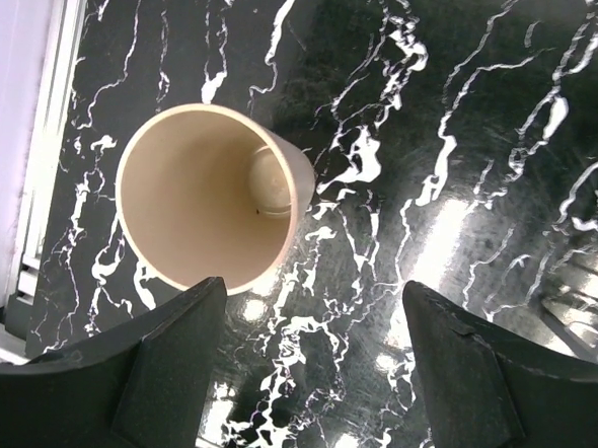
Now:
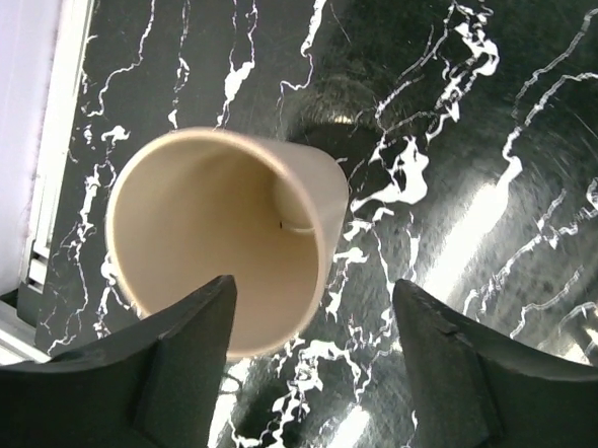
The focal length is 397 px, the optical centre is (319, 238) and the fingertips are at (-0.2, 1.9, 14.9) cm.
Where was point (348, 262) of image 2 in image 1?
[319, 239]
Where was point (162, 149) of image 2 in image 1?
[157, 127]
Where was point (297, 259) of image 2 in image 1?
[275, 242]
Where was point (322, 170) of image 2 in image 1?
[294, 156]
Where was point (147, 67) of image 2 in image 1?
[131, 82]
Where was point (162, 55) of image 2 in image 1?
[145, 71]
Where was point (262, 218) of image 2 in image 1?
[241, 206]
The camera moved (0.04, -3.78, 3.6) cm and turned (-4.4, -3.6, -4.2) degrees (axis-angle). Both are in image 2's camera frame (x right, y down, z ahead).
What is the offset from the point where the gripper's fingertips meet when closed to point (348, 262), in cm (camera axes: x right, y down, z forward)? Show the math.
In image 1: (319, 239)
Lens distortion: small
With the camera's turn undone = (319, 239) rotated by (4.4, 3.6, 4.2) degrees = (345, 209)
Parallax in y = 209 - 262 = -53 px
Pixels from centre = 209 - 238 = -29 px
Depth = (focal length * move down - pixels from centre * move ahead) / parallax = (397 * (-3.78) - (-29) * 3.6) / (-53) = (-1500.66 - (-104.4)) / (-53) = -1396.26 / (-53) = 26.3 cm
Right of the camera = (x - centre x) * depth / focal length = (348 - 319) * 26.3 / 397 = 1.9 cm
Down from the camera = (y - centre y) * depth / focal length = (262 - 238) * 26.3 / 397 = 1.6 cm
Offset = (right, down, depth) - fingertips = (1.9, 1.6, 26.3) - (-0.2, 1.9, 14.9) = (2.1, -0.3, 11.4) cm
Would the fingertips close on that exact spot? no
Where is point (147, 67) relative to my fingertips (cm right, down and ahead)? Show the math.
In image 1: (131, 82)
Lens distortion: small
With the camera's turn undone = (131, 82) rotated by (4.4, 3.6, 4.2) degrees = (168, 38)
Parallax in y = 38 - 67 = -29 px
Pixels from centre = 38 - 238 = -200 px
Depth = (focal length * move down - pixels from centre * move ahead) / parallax = (397 * (-3.78) - (-200) * 3.6) / (-29) = (-1500.66 - (-720)) / (-29) = -780.66 / (-29) = 26.9 cm
Right of the camera ≈ -11.8 cm
Down from the camera ≈ -11.8 cm
Offset = (right, down, depth) - fingertips = (-11.8, -11.8, 26.9) - (-0.2, 1.9, 14.9) = (-11.6, -13.7, 12.0) cm
Would the fingertips close on that exact spot? no
